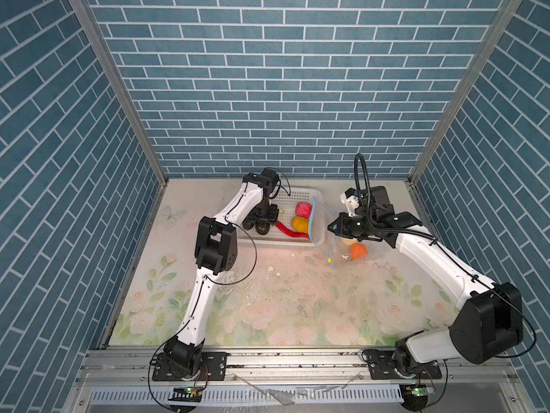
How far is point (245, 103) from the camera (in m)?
0.977
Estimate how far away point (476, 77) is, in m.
0.883
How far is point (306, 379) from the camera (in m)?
0.741
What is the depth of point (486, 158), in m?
0.843
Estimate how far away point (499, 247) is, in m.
0.786
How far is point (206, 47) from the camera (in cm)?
83.3
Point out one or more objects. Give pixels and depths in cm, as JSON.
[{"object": "aluminium base rail", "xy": [109, 380], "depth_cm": 73.6}]
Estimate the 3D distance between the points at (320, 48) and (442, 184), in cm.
71.3
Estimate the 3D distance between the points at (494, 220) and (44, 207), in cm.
123.4
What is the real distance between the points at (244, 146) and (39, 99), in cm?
66.1
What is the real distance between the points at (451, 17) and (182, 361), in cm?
120.4
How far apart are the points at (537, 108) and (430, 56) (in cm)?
34.2
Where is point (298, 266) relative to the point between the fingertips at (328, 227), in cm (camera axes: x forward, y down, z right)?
11.6, 15.4, -8.6
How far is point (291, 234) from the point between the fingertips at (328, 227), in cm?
21.2
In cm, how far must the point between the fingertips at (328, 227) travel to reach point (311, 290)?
23.4
